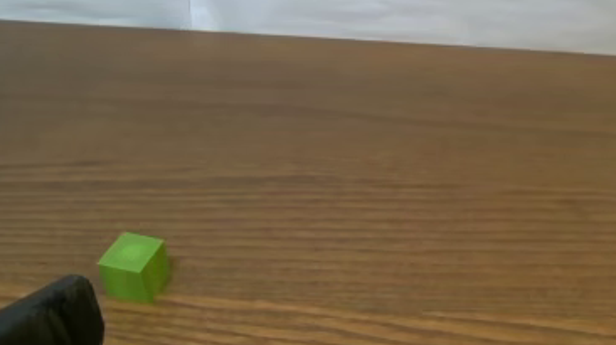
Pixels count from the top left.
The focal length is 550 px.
object width the green cube = 3.9 centimeters.
the green cube camera range = 29.7 centimeters.
